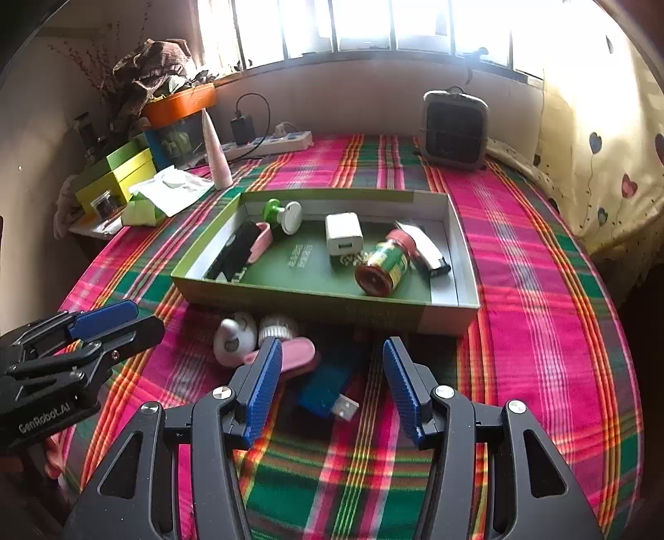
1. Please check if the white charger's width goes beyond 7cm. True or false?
false
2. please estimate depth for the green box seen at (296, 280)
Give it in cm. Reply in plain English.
Roughly 22.0cm from the viewpoint.
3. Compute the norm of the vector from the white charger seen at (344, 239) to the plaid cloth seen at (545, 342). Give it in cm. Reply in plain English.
Best guess: 19.8cm.
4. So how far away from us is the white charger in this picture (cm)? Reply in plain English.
It's 22.4cm away.
